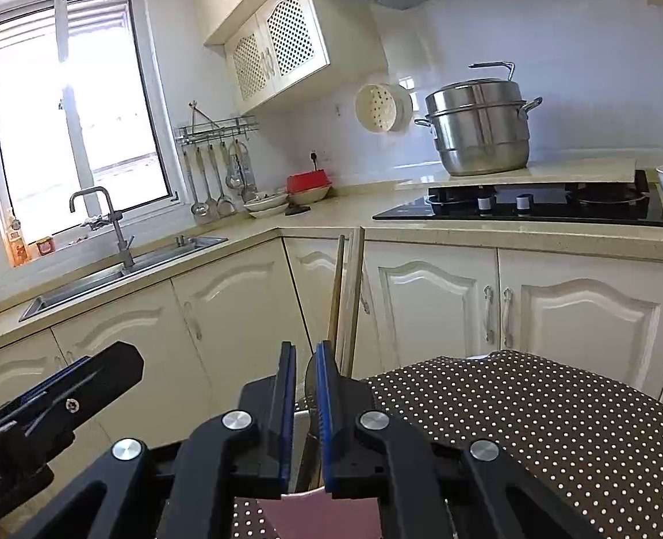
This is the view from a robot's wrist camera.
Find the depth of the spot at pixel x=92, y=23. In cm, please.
about 120.8 centimetres
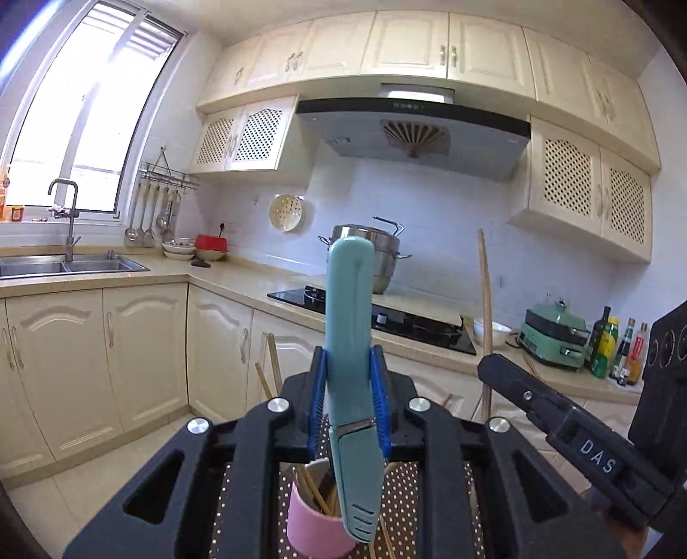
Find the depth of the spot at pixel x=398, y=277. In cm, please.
about 123.8 centimetres
